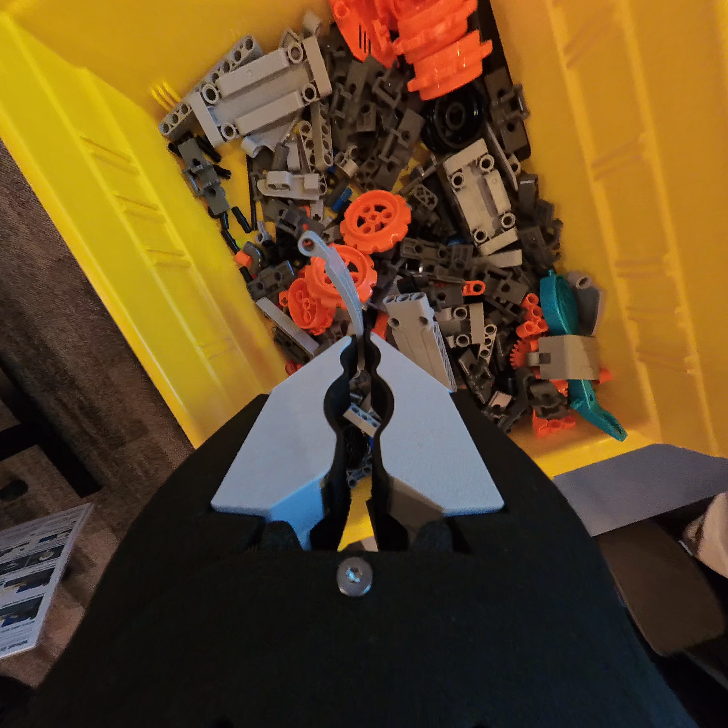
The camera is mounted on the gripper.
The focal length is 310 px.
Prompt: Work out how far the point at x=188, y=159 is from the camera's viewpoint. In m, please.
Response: 0.176

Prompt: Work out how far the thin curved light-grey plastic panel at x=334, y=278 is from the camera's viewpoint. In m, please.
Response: 0.119

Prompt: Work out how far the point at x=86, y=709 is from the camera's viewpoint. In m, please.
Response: 0.038

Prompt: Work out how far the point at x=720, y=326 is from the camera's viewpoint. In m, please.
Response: 0.118

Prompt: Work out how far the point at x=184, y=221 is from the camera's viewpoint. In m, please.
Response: 0.165

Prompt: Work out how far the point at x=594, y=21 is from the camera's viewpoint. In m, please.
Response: 0.114

